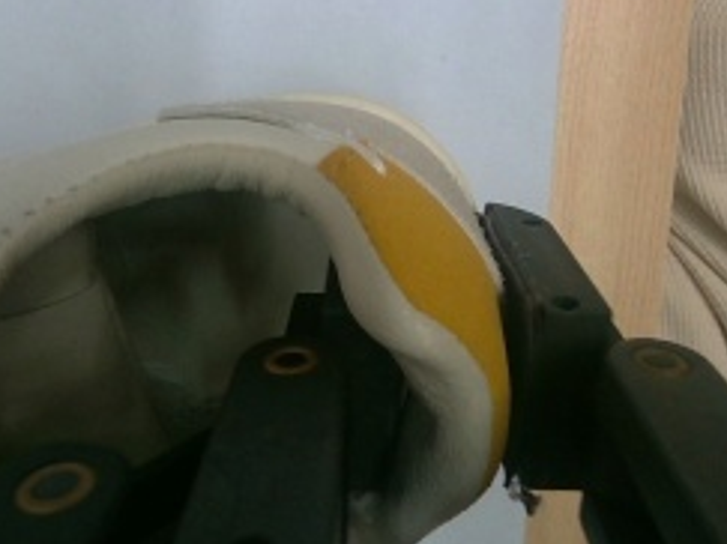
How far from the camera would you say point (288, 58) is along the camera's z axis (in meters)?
0.120

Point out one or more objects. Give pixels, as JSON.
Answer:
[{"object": "small cream shoe", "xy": [118, 270]}]

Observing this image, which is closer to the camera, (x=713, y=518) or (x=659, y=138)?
(x=713, y=518)

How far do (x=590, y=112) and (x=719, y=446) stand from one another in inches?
4.31

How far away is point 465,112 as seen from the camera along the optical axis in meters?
0.127

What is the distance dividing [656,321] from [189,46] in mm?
128

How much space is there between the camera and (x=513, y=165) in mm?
131

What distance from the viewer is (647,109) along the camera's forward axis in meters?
0.154

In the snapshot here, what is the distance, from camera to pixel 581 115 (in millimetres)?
151

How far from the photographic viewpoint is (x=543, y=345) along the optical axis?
0.246ft

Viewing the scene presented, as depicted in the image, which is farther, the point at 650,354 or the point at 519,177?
the point at 519,177

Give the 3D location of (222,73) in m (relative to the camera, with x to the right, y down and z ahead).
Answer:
(-0.026, -0.037, 0.119)

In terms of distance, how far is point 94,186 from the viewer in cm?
5.8

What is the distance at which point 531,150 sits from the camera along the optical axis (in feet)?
0.429

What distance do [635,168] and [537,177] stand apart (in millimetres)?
40

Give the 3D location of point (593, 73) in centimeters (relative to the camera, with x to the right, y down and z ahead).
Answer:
(5.4, -4.7, 14.9)

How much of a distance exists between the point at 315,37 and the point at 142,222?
4.9 centimetres
